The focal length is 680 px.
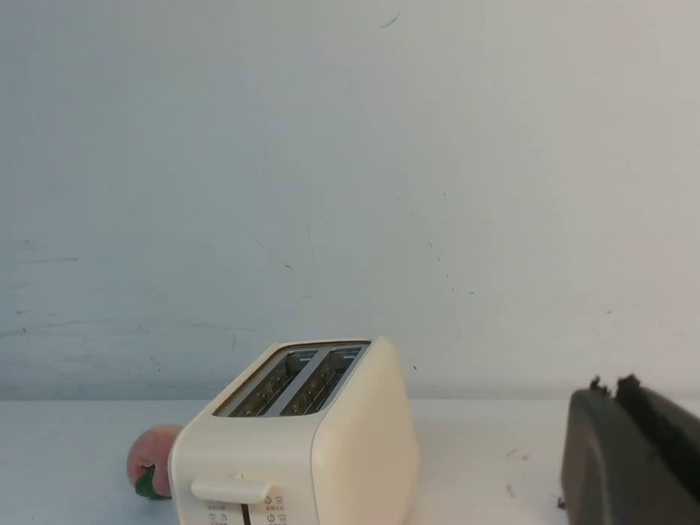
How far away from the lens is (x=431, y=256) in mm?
808

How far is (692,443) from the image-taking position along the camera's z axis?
90 millimetres

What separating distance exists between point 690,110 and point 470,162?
220 mm

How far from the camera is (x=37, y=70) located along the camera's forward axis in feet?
2.89

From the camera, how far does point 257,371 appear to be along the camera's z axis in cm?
60.3

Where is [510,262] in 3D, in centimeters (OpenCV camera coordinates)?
(18.4, 0.0, 78.1)

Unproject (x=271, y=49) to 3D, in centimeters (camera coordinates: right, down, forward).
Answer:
(-8.9, -24.3, 78.3)

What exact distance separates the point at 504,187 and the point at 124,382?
2.066ft

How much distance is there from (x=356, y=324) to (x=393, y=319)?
5.1 cm

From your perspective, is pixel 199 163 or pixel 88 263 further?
pixel 88 263

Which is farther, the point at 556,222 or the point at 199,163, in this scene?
the point at 199,163

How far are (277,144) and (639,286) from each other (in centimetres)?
44.1

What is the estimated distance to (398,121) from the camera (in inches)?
30.19

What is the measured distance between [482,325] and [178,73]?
476 mm

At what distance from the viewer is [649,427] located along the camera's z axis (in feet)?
0.31

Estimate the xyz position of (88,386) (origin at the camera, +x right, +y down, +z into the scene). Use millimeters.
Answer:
(-401, 191, 1040)

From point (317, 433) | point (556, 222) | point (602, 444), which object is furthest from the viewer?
point (556, 222)

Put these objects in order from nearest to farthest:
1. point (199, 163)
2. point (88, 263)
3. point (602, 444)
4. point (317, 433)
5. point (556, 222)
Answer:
point (602, 444), point (317, 433), point (556, 222), point (199, 163), point (88, 263)

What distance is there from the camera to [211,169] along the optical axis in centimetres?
85.5

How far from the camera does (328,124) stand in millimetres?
791

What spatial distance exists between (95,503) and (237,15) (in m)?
0.58

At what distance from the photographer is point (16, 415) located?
3.487ft

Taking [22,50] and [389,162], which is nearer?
[389,162]
